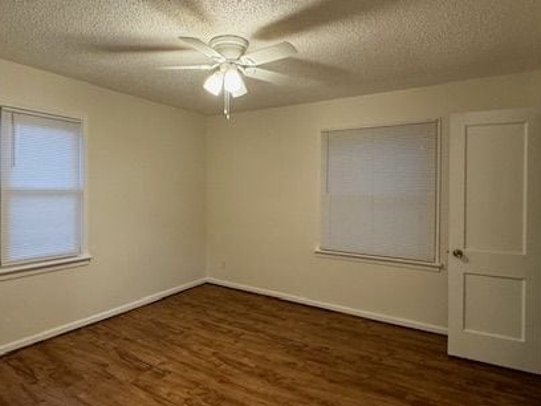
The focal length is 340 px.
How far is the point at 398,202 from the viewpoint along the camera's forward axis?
3.80 meters

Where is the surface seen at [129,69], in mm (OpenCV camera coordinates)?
(-1293, -1213, 2931)

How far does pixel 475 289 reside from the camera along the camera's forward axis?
3049 mm

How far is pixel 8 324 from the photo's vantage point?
9.02ft

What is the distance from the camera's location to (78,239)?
10.9 ft

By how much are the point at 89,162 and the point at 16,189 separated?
0.73m

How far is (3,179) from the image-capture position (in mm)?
2678

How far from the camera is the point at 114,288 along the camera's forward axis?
145 inches

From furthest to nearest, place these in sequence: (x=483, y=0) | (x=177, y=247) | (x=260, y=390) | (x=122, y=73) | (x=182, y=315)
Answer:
(x=177, y=247), (x=182, y=315), (x=122, y=73), (x=260, y=390), (x=483, y=0)

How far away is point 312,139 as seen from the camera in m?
4.21

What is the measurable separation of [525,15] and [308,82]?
1.71 m

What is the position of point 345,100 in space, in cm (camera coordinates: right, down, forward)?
(84, -120, 401)

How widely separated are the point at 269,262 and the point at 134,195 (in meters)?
1.94

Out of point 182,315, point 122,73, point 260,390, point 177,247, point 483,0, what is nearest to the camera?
point 483,0

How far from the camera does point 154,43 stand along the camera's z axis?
238cm

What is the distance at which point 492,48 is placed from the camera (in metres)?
2.71

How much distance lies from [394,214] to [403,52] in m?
1.70

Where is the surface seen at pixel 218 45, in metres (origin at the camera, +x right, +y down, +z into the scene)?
(-0.36, -1.06, 2.23)

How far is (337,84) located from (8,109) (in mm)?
3057

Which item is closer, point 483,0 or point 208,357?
point 483,0

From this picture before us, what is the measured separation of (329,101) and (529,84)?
182cm

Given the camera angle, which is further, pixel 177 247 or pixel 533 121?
pixel 177 247

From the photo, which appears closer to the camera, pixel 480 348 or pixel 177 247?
pixel 480 348
